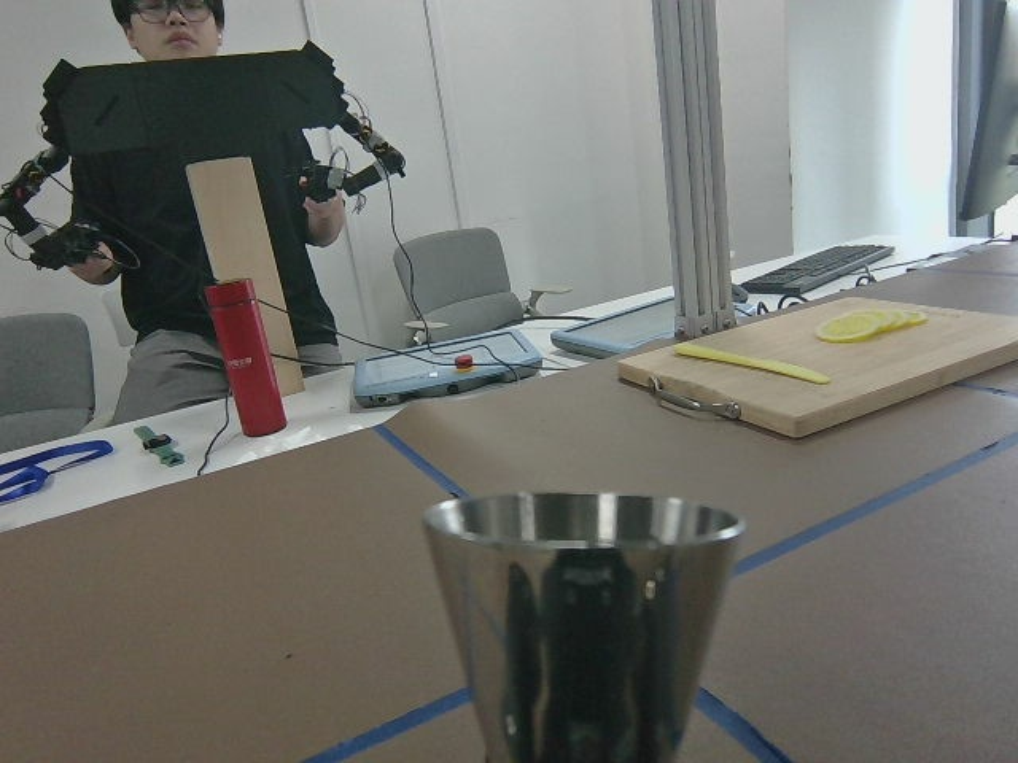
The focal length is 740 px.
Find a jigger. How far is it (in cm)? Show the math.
Pixel: (581, 596)
Edges: (452, 627), (711, 627)
Span in the image = 711 - 452 = 259 px
Physical span ~ 7.2 cm
Depth = focal length * physical span / span in the image = 740 * 7.2 / 259 = 20.6 cm
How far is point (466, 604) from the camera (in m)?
0.203
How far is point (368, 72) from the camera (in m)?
2.487
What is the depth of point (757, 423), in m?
0.572
